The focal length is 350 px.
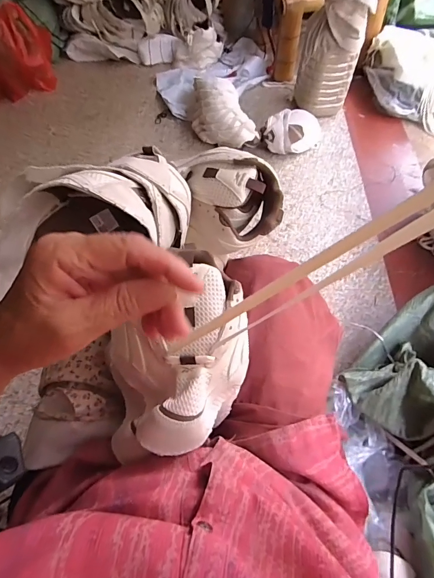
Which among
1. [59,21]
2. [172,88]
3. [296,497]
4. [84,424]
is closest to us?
[296,497]

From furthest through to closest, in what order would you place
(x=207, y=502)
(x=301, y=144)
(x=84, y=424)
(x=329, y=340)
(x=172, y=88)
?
(x=172, y=88) → (x=301, y=144) → (x=329, y=340) → (x=84, y=424) → (x=207, y=502)

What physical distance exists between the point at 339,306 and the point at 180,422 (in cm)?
74.1

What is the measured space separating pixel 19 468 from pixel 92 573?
7.8 centimetres

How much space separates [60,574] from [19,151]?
4.590 feet

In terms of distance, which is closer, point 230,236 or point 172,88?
point 230,236

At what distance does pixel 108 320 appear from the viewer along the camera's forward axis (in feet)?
0.64

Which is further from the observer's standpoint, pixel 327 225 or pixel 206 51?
pixel 206 51

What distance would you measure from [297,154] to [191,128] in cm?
41.7

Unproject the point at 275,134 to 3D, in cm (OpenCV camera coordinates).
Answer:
(19.9, -52.9, 117.9)

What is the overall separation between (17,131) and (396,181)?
1407 millimetres

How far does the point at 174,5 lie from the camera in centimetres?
160.6

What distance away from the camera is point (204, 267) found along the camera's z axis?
35.7 centimetres

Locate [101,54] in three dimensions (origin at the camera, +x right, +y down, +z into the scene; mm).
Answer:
(-522, -1062, 1552)

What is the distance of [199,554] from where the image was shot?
0.21m

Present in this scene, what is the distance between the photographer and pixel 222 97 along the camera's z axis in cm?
121.3

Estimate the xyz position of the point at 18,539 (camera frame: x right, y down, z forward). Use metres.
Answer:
(-0.122, 0.154, 0.226)

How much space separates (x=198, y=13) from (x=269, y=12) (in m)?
0.37

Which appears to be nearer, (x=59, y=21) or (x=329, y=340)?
(x=329, y=340)

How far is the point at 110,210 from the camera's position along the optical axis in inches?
16.72

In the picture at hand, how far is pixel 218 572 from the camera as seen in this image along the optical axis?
200 mm

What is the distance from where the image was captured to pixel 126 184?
1.242ft

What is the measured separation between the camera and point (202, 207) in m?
0.45
